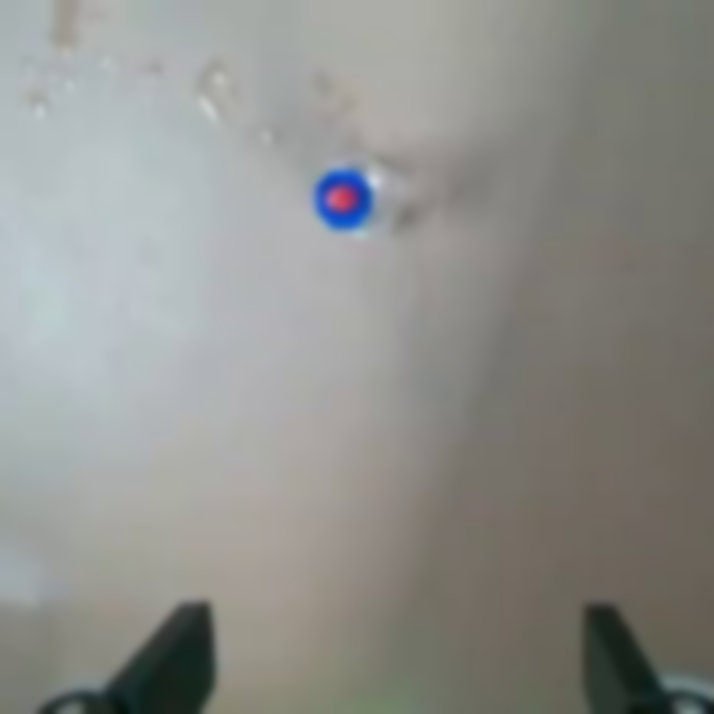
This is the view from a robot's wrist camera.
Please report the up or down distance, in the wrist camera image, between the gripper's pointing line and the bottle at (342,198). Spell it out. up fourteen centimetres
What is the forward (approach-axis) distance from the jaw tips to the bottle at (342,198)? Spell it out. twenty-three centimetres
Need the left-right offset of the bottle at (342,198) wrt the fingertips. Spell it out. left five centimetres
